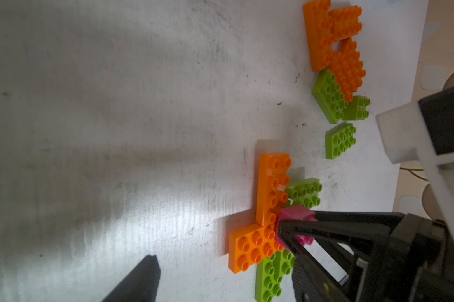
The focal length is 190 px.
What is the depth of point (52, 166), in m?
0.10
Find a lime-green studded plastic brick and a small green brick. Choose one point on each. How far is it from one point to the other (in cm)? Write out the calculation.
Lime-green studded plastic brick: at (327, 94), depth ~ 21.4 cm
Small green brick: at (267, 281), depth ~ 20.0 cm
Offset across the image ~ 20.5 cm
Depth offset = 21.4 - 20.0 = 1.4 cm
Total distance = sqrt(offset across the image**2 + depth offset**2) = sqrt(20.5**2 + 1.4**2) = 20.5 cm
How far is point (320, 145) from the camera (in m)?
0.25
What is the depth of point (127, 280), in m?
0.07
